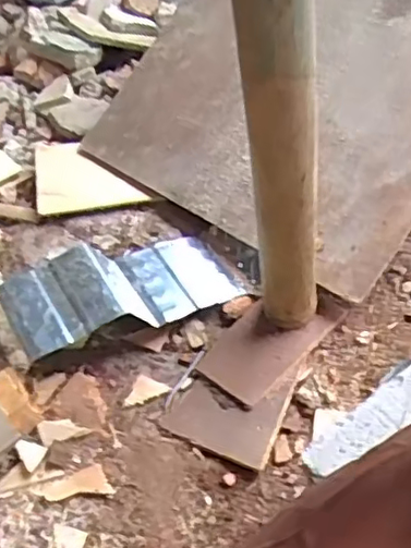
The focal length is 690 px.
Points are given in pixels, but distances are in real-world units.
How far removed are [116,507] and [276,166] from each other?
1.311ft

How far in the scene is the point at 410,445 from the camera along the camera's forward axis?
1.298ft

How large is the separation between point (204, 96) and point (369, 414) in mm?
584

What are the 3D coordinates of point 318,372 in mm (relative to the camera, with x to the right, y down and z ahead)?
(139, 120, 834)

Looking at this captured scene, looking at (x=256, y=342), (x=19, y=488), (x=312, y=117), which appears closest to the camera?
(x=312, y=117)

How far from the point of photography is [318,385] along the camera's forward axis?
0.82 meters

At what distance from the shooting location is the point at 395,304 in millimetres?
899

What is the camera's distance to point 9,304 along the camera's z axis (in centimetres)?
84.8

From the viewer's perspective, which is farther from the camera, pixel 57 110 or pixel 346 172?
pixel 57 110

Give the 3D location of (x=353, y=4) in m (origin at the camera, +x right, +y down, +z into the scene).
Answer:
(0.223, -0.404, 1.029)

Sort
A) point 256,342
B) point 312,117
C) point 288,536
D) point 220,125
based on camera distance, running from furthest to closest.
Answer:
point 220,125 → point 256,342 → point 312,117 → point 288,536

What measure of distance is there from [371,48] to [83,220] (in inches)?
18.34

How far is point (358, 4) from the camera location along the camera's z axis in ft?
3.39

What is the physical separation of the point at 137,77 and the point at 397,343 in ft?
1.85

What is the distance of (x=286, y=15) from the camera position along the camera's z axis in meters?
0.52

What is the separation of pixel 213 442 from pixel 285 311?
0.18 metres

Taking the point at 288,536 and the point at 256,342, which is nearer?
the point at 288,536

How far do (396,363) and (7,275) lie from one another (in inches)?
20.68

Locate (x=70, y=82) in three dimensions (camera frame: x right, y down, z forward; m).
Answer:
(-0.226, -0.322, 1.178)

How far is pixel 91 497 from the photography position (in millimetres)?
746

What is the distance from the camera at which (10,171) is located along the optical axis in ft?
3.50

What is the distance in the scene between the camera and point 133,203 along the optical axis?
1.01 metres

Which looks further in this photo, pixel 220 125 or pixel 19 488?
pixel 220 125
